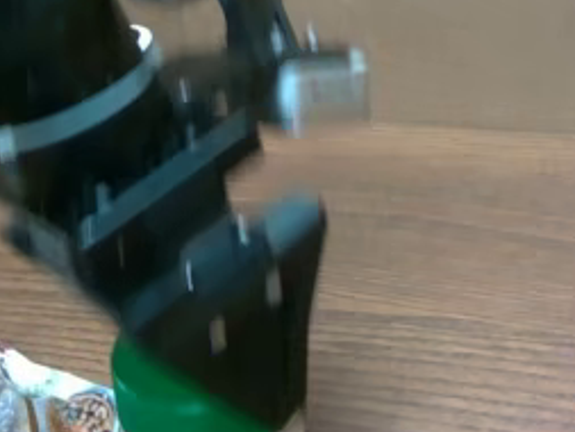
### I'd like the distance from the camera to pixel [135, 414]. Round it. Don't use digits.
Twenty-six centimetres

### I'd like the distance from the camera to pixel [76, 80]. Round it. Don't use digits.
Twenty centimetres

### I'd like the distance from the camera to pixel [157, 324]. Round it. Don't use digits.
Nineteen centimetres

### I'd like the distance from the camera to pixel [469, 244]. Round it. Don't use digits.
Forty-seven centimetres

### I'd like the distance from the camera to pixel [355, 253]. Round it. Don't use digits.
Forty-seven centimetres

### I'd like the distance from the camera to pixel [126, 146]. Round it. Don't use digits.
Twenty-one centimetres

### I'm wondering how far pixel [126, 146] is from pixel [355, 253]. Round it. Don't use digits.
Twenty-seven centimetres

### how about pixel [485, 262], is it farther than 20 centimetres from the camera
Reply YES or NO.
YES

